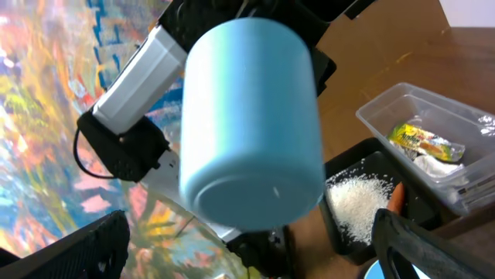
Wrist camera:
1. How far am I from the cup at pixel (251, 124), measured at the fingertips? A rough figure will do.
0.04 metres away.
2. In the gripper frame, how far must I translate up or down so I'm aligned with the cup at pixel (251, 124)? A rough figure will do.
Go 0.04 metres up.
